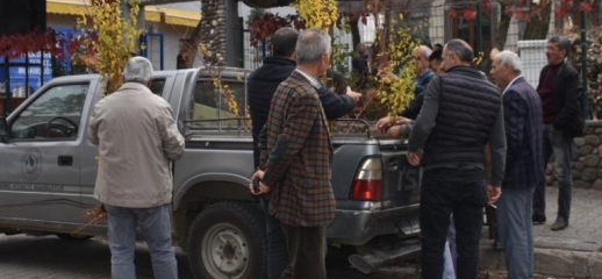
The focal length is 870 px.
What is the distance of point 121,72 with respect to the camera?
24.3 ft

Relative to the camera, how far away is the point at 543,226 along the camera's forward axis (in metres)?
8.70

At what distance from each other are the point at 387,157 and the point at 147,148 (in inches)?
65.3

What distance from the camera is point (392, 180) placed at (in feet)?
20.2

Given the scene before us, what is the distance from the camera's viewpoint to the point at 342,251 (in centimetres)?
721

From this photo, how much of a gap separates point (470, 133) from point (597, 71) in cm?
692

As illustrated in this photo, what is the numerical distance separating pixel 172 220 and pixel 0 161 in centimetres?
196

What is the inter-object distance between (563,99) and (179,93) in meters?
3.79

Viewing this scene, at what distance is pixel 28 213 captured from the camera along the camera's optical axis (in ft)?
25.5

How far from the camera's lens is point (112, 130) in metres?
5.99

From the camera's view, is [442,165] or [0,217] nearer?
[442,165]

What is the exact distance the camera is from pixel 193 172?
6.76m

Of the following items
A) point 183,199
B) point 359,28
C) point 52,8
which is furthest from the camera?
point 52,8

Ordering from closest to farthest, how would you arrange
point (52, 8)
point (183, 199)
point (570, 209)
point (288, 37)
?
point (288, 37), point (183, 199), point (570, 209), point (52, 8)

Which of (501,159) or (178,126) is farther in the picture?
(178,126)

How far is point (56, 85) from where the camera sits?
26.0ft

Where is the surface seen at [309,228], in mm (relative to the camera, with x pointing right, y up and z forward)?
(52, -517, 5096)

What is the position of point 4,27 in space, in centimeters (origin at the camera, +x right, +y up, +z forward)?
(-547, 207, 1639)

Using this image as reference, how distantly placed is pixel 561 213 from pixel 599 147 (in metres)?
2.97

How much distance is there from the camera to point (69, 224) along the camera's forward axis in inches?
295

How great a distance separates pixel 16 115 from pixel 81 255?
5.32ft

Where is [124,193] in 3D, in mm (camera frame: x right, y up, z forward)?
(-1181, -362, 5957)

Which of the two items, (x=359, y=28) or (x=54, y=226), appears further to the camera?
(x=359, y=28)
